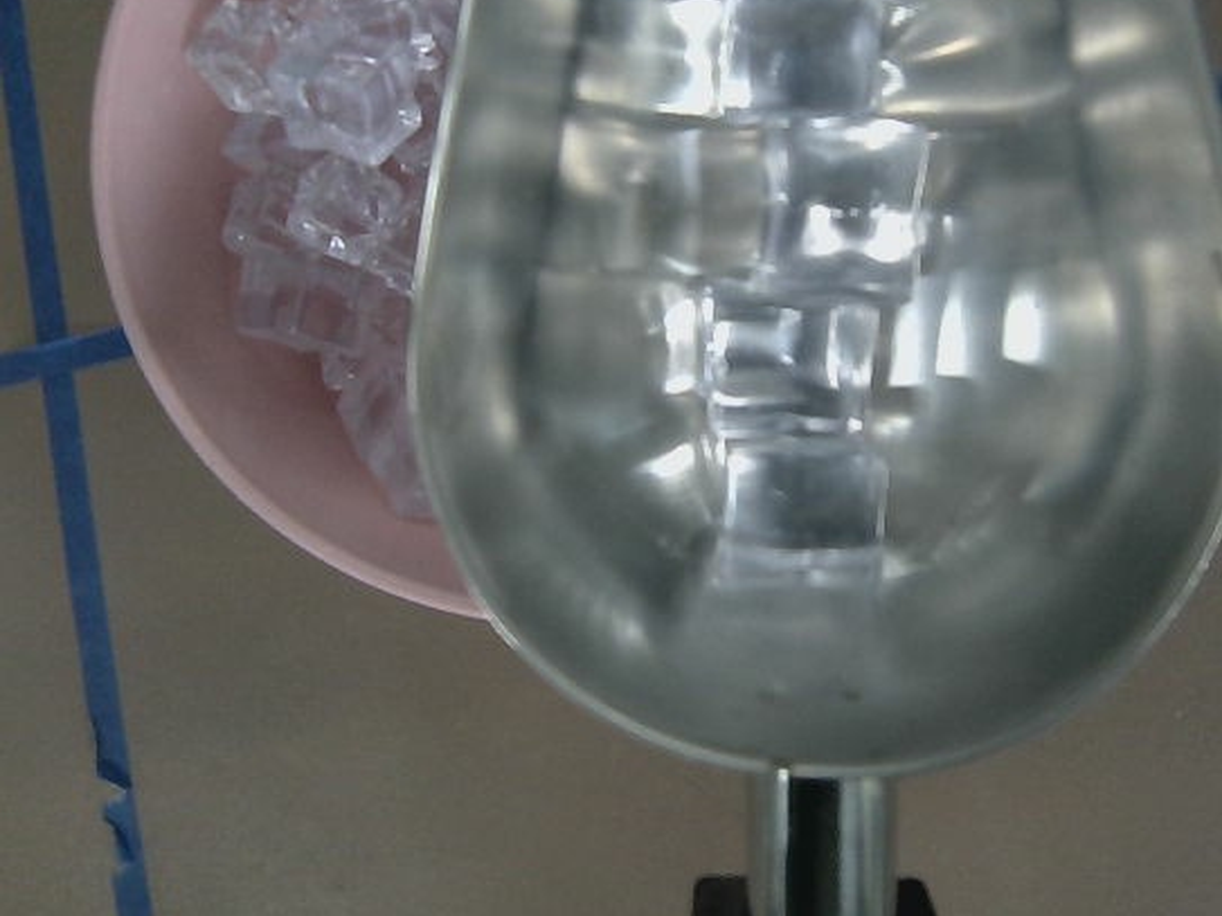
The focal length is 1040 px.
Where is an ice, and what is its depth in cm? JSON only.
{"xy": [232, 52], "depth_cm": 23.2}
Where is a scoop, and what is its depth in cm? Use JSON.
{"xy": [833, 370], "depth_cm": 14.0}
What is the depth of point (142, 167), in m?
0.222
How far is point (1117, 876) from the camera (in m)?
0.274
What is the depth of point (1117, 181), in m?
0.149
